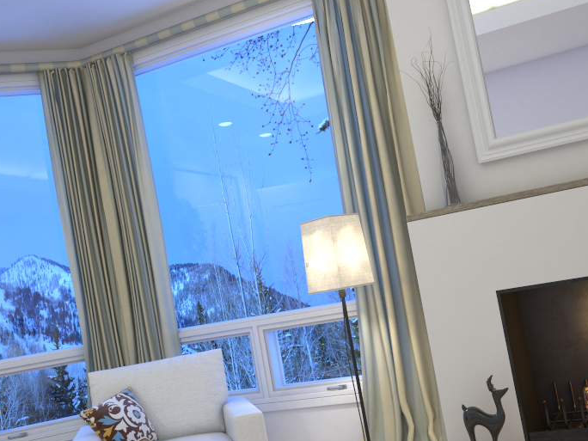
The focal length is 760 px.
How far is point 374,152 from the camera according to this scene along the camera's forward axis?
361cm

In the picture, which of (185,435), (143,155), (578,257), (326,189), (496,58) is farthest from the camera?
(143,155)

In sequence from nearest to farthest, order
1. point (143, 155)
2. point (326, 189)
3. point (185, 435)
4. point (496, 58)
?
point (496, 58) → point (185, 435) → point (326, 189) → point (143, 155)

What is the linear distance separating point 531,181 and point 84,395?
2.59 m

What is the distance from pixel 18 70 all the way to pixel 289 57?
4.93ft

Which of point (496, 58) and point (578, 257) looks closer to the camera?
point (578, 257)

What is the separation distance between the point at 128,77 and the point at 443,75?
1840 mm

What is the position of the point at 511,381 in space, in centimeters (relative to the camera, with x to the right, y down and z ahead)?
(82, 61, 290)

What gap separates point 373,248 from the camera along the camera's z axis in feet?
11.8

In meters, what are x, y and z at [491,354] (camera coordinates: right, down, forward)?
(0.76, 0.51, 2.93)

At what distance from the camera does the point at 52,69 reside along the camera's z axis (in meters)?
4.22

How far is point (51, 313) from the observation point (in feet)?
13.6

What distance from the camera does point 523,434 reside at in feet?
9.45

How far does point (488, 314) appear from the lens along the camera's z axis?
294cm

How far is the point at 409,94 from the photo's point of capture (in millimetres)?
3187

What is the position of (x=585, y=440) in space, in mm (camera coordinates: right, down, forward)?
(1068, 807, 2806)

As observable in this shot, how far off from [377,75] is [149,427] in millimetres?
1912

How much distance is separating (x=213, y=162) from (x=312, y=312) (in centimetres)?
99

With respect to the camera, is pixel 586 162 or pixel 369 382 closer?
pixel 586 162

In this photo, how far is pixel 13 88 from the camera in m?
4.20

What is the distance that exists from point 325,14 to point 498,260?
4.96 ft

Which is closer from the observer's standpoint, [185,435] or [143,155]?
[185,435]

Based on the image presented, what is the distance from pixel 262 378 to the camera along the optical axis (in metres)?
3.86
